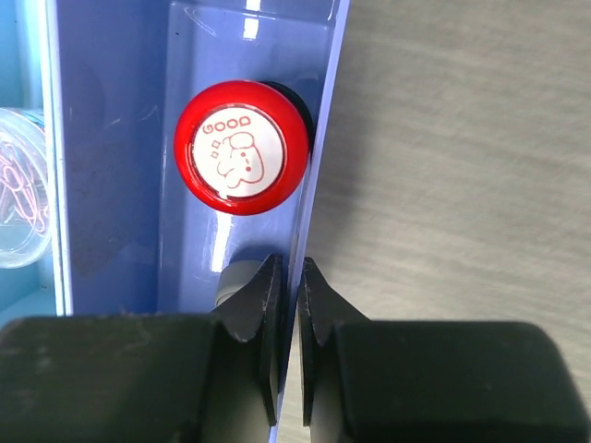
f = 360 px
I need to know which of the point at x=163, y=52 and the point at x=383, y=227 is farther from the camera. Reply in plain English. I think the point at x=383, y=227.
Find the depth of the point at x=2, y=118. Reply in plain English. Approximately 13.8 centimetres.
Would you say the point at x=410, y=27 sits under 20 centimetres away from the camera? Yes
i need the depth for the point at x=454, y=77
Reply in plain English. Maybe 14.8 centimetres.
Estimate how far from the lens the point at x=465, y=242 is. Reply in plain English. Maybe 16.8 centimetres.
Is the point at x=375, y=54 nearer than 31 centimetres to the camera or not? Yes
